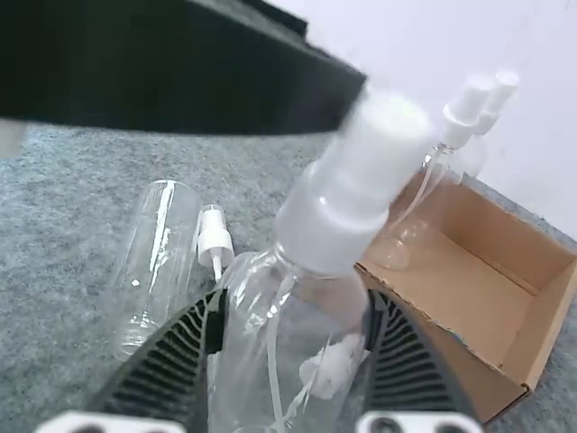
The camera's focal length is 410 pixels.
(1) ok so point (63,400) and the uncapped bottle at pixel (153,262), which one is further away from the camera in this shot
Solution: The uncapped bottle at pixel (153,262).
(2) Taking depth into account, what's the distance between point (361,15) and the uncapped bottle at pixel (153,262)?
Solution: 15.8 in.
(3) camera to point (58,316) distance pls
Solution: 8.5 in.
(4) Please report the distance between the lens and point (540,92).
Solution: 15.9 in.
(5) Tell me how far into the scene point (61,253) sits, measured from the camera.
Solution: 9.6 in.
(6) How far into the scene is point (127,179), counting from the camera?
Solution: 11.8 in.
